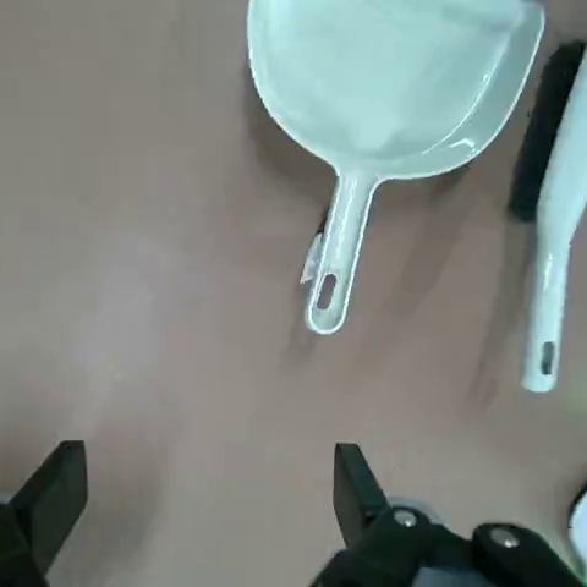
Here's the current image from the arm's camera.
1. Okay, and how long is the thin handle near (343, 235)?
5.1in
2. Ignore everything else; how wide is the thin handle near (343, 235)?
1.2in
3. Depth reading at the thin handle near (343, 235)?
14.5in
